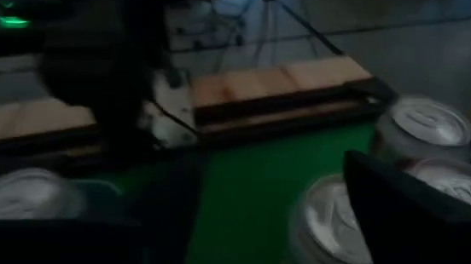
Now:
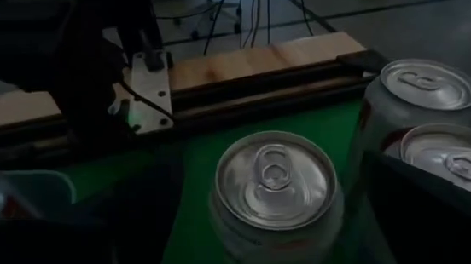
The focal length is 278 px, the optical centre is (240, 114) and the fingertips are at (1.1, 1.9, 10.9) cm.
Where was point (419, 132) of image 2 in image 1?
[425, 163]
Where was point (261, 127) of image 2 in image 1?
[277, 145]
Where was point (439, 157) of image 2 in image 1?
[442, 185]
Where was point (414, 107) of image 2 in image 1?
[419, 141]
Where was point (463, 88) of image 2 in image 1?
[460, 127]
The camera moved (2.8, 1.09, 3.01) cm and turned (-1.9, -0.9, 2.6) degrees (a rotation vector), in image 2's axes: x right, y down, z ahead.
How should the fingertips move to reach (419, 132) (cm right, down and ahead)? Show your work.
Match in image 1: (425, 163)
Lens distortion: small, but the shift is too small to rely on once the turn is undone
Depth ≈ 14.5 cm
Right of the camera = (x − centre x) × depth ÷ focal length = (419 − 240) × 14.5 ÷ 278 = 9.3 cm
Down from the camera = (y − centre y) × depth ÷ focal length = (132 − 114) × 14.5 ÷ 278 = 0.9 cm
Offset = (right, down, depth) − fingertips = (9.3, 0.9, 14.5) − (1.1, 1.9, 10.9) = (8.2, -1.0, 3.6) cm
Would the fingertips close on that exact spot? no
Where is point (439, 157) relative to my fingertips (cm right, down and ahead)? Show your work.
Match in image 1: (442, 185)
Lens distortion: small, but the shift is too small to rely on once the turn is undone
Depth ≈ 13.0 cm
Right of the camera ≈ 9.5 cm
Down from the camera ≈ 2.0 cm
Offset = (right, down, depth) − fingertips = (9.5, 2.0, 13.0) − (1.1, 1.9, 10.9) = (8.4, 0.1, 2.1) cm
Would the fingertips close on that exact spot? no
